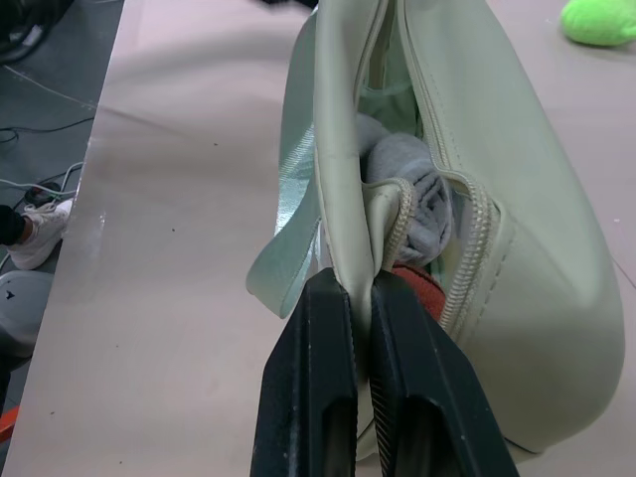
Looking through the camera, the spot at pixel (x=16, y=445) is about 8.2 inches away.
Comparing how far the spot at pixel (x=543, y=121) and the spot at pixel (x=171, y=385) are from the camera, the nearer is the spot at pixel (x=543, y=121).
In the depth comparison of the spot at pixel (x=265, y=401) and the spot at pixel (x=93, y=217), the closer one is the spot at pixel (x=265, y=401).
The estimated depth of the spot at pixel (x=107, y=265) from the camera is 10.8 inches.
